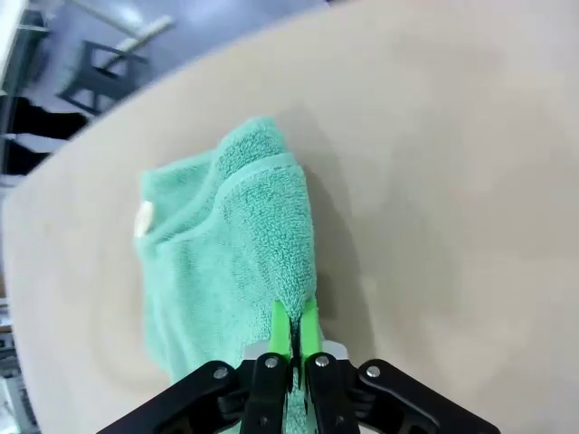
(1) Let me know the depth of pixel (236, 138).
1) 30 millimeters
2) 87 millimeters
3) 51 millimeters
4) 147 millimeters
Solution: 4)
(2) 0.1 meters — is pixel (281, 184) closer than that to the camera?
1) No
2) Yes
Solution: 1)
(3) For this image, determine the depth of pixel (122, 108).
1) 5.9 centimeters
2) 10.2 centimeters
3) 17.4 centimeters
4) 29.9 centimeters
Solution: 4)
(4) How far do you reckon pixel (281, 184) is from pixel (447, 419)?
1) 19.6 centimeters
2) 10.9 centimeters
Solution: 2)
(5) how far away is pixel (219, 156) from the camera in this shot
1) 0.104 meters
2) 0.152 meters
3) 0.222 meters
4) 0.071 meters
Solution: 2)
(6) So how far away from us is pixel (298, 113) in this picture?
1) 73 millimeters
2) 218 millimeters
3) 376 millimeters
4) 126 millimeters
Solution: 2)
